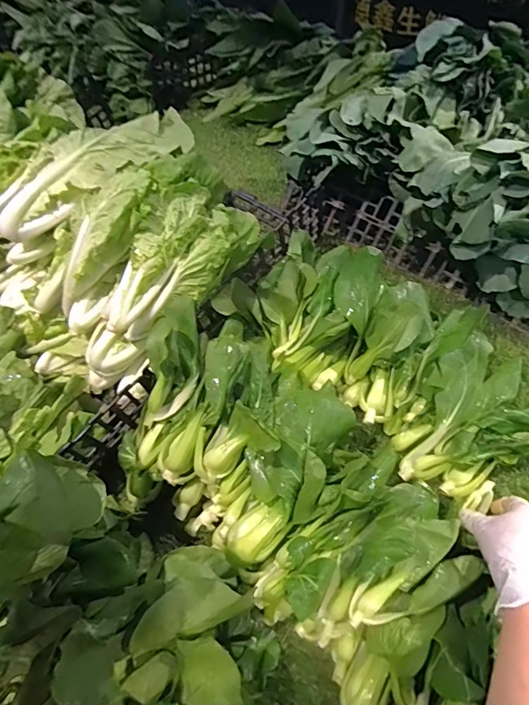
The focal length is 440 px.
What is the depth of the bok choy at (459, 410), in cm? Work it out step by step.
Edges: (482, 339), (434, 467)
Actual span ≈ 16.3 cm
Span in pixels = √((482 − 434)² + (467 − 339)²) = 137 px
Distance from the camera = focal length × actual span ÷ span in pixels = 440 × 16.3 ÷ 137 = 52.4 cm
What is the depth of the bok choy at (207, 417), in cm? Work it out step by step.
Edges: (234, 337), (170, 483)
Actual span ≈ 18.4 cm
Span in pixels = √((234 − 170)² + (483 − 337)²) = 159 px
Distance from the camera = focal length × actual span ÷ span in pixels = 440 × 18.4 ÷ 159 = 50.9 cm
